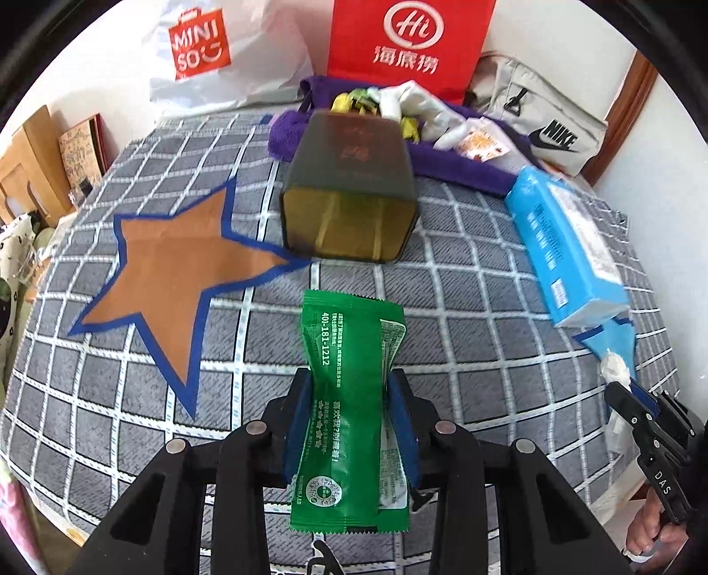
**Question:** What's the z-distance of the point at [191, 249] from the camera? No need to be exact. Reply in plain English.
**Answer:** The camera sees the point at [191, 249] at a depth of 17 cm.

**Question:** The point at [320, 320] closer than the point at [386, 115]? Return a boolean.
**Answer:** True

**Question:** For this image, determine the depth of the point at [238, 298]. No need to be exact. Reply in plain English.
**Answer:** In camera coordinates, the point at [238, 298] has a depth of 16 cm.

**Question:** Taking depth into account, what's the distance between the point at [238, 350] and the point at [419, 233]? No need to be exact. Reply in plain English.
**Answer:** The distance separating the point at [238, 350] and the point at [419, 233] is roughly 16 cm.

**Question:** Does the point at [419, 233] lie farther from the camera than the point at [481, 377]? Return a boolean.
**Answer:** True

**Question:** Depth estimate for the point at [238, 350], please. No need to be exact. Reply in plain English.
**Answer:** Along the camera's viewing axis, the point at [238, 350] is 15 cm out.

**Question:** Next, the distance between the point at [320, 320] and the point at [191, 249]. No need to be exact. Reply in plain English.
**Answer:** The actual distance between the point at [320, 320] and the point at [191, 249] is close to 12 cm.

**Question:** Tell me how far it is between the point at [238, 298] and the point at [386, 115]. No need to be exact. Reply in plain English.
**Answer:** The distance from the point at [238, 298] to the point at [386, 115] is 23 cm.

